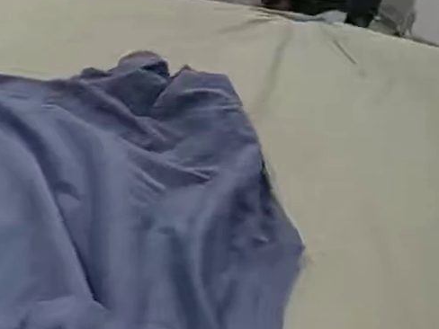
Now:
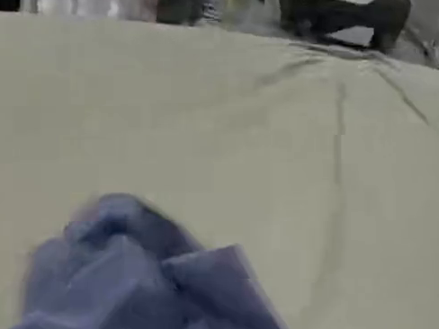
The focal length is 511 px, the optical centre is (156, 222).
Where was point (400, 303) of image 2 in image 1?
[327, 142]
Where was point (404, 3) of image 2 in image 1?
out of view
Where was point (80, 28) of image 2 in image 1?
out of view
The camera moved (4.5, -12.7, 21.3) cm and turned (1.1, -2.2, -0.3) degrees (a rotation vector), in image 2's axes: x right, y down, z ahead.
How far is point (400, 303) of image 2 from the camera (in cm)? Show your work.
In image 1: (327, 142)
Lens distortion: too large to triangulate
Depth ≈ 30.6 cm
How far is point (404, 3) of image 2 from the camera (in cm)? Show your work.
In image 1: out of view, so can't triangulate
Depth ≈ 235.9 cm
